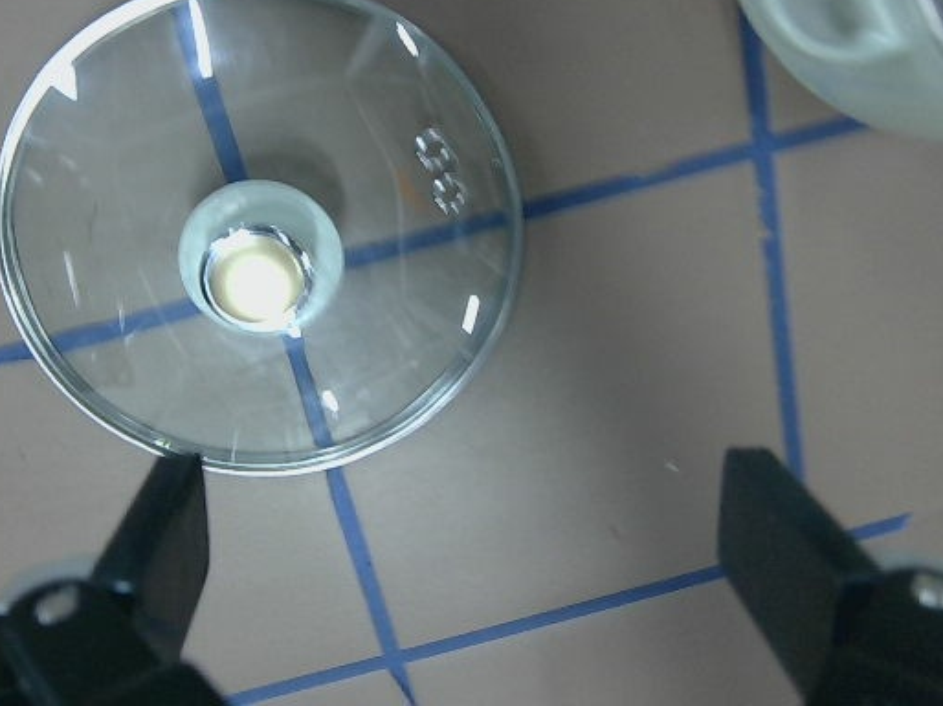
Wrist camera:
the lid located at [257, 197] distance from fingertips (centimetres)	22
